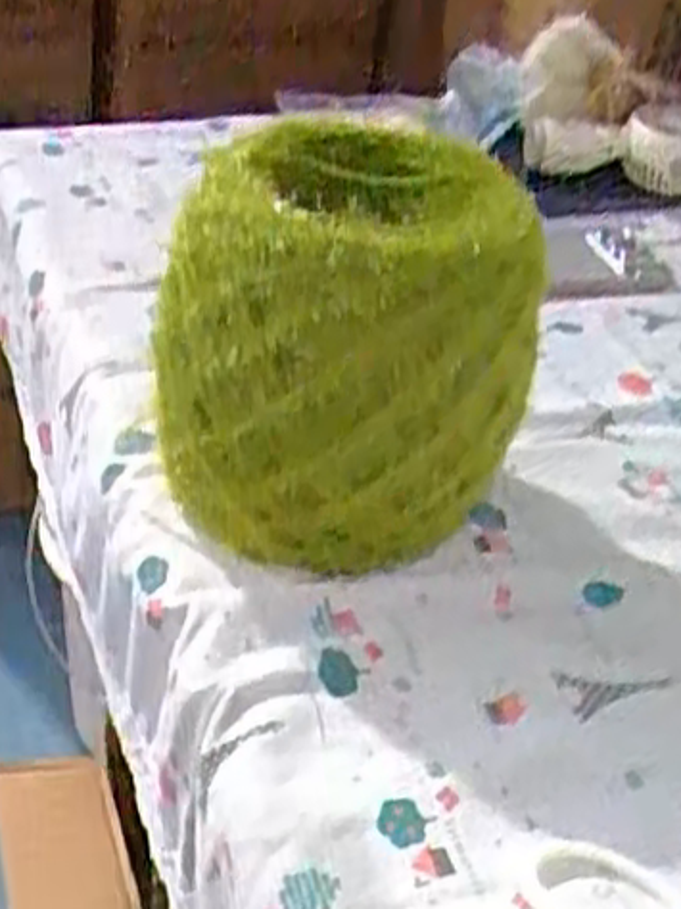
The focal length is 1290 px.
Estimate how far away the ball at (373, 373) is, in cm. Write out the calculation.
Endpoints: (347, 118), (347, 574)
True span ≈ 19.7 cm
Apparent span = 574 − 118 = 456 px
Distance from the camera = focal length × true span / apparent span = 1290 × 19.7 / 456 = 55.7 cm
